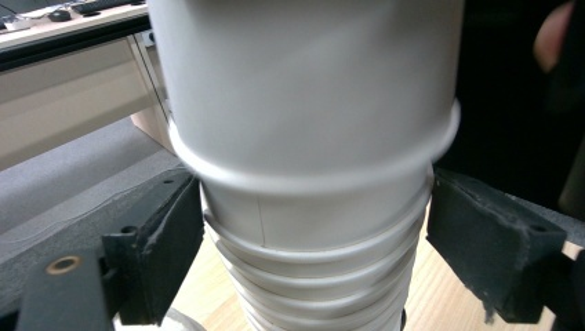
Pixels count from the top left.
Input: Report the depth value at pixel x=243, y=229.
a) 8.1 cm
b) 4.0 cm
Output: a
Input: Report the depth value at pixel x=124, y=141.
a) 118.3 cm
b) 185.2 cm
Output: b
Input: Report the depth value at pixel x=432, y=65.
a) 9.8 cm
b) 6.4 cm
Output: b
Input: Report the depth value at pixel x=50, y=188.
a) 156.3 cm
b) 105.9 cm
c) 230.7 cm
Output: a
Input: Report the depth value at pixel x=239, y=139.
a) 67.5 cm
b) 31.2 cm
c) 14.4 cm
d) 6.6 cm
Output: d
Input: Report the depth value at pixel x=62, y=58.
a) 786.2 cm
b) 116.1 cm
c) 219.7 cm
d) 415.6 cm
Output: b
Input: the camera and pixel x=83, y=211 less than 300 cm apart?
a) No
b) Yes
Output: b
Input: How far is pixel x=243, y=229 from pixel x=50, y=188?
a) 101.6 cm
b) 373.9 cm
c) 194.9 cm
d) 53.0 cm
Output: c
